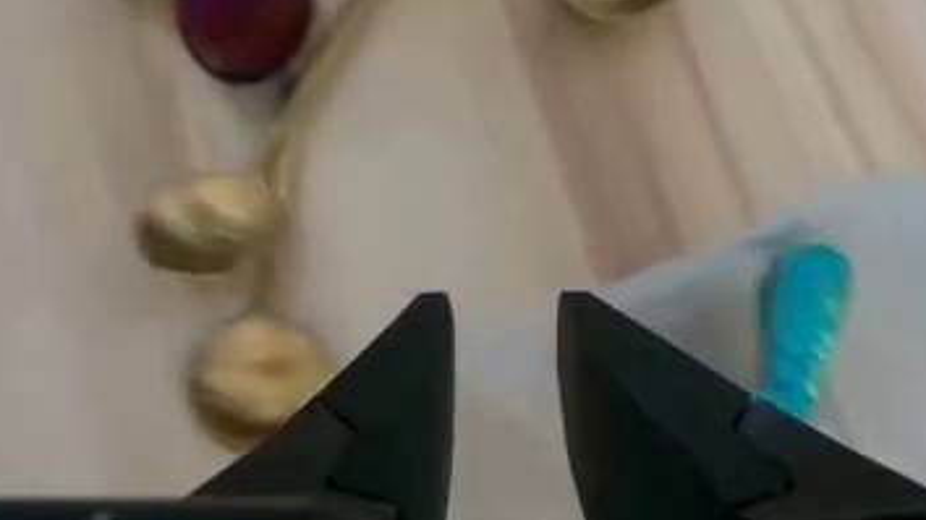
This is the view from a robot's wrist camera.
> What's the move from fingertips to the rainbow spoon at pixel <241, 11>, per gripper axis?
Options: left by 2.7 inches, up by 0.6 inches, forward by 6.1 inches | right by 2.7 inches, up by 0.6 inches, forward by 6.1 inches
left by 2.7 inches, up by 0.6 inches, forward by 6.1 inches
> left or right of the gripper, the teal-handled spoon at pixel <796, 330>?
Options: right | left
right
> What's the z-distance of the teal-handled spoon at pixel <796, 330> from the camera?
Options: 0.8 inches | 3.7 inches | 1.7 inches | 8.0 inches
8.0 inches
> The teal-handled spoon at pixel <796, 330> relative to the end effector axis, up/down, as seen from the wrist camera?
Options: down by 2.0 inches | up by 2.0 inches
down by 2.0 inches
